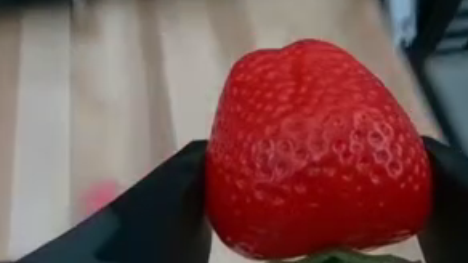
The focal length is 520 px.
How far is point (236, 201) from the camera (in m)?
0.087
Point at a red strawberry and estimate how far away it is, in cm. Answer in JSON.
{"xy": [318, 170], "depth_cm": 8.4}
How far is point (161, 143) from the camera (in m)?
0.441
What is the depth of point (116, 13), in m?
0.525
